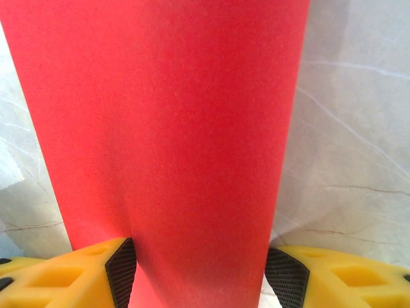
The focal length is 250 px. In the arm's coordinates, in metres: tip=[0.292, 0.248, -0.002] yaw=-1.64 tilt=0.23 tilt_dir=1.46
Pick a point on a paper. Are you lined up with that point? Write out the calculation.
Paper: at (167, 115)
Going straight down, the gripper lands at: (206, 249)
Offset right in the image ≈ -0.009 m
Offset up in the image ≈ 0.052 m
Image right, in the arm's axes = (cos(yaw), sin(yaw)) = (cos(-1.64), sin(-1.64)) = (-0.069, -0.998)
Image up, in the arm's axes = (-sin(yaw), cos(yaw)) = (0.998, -0.069)
Move = offset right * image right + offset up * image up = -0.009 * (-0.069, -0.998) + 0.052 * (0.998, -0.069) = (0.053, 0.005) m
Target = tip + move = (0.292, 0.248) + (0.053, 0.005) = (0.345, 0.253) m
Length of the move = sqrt(0.053^2 + 0.005^2) = 0.053 m
Lined up (within 0.02 m)? 0.053 >= 0.02, so no
